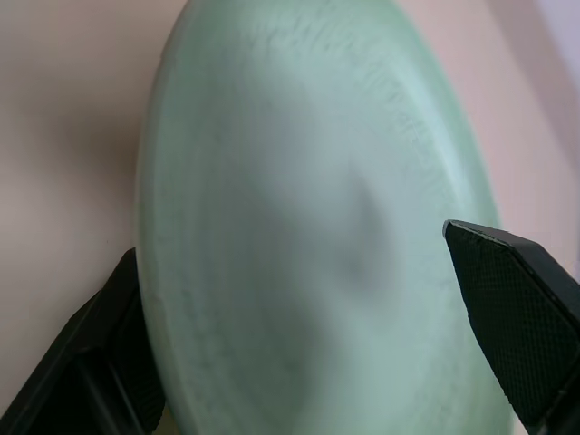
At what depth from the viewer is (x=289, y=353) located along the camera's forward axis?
0.328 ft

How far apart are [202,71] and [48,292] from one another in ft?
0.206

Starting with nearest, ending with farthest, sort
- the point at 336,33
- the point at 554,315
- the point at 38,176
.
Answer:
the point at 554,315 < the point at 38,176 < the point at 336,33

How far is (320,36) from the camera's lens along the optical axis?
12.9 centimetres

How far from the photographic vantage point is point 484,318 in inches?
3.23

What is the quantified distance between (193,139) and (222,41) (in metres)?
0.027

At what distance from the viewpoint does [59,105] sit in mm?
92

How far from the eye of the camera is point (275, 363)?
0.315ft

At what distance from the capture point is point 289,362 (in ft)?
0.326

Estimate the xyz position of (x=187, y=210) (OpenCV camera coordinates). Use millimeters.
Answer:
(-23, -1, 82)

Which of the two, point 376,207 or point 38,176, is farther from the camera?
point 376,207

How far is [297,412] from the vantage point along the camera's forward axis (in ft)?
0.320

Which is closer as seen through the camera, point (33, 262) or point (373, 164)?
point (33, 262)

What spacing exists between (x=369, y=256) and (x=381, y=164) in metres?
0.043

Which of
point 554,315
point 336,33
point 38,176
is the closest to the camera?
point 554,315

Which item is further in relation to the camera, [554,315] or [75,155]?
[75,155]

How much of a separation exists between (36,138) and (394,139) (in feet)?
0.444

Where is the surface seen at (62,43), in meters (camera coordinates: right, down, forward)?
(-0.059, -0.046, 0.094)

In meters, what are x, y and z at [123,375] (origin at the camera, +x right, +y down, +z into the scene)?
(-0.028, 0.028, 0.062)

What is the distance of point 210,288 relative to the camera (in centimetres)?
8.5

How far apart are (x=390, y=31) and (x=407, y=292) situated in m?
0.118

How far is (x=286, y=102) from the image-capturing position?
120 mm

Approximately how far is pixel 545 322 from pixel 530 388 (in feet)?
0.047
